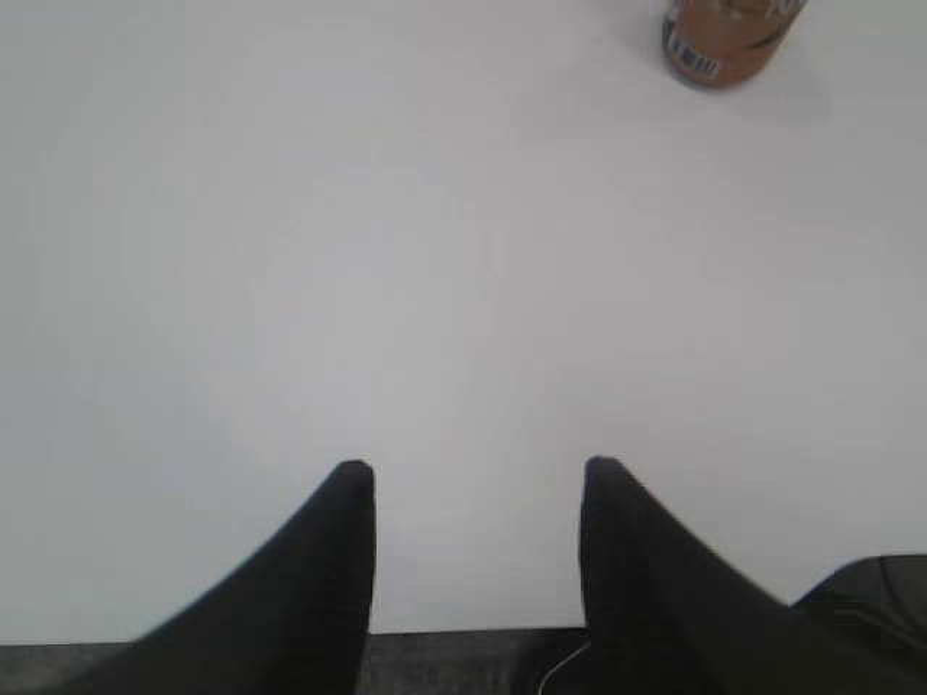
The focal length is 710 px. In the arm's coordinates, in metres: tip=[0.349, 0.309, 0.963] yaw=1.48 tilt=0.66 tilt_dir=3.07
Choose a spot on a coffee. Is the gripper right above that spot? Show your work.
Coffee: pixel (720, 41)
Where the gripper would land: (475, 528)
Gap right in the image ≈ 0.108 m
Gap up in the image ≈ 0.213 m
Image right, in the arm's axes = (cos(yaw), sin(yaw)) = (cos(1.48), sin(1.48)) = (0.091, 0.996)
Image up, in the arm's axes = (-sin(yaw), cos(yaw)) = (-0.996, 0.091)
Move = gap right × image right + gap up × image up = 0.108 × (0.091, 0.996) + 0.213 × (-0.996, 0.091) = (-0.202, 0.127) m
New position = tip + move = (0.349, 0.309) + (-0.202, 0.127) = (0.147, 0.436) m
Length of the move = √((-0.202)² + 0.127²) = 0.239 m
Lined up (within 0.02 m)? 0.239 ≥ 0.02, so no
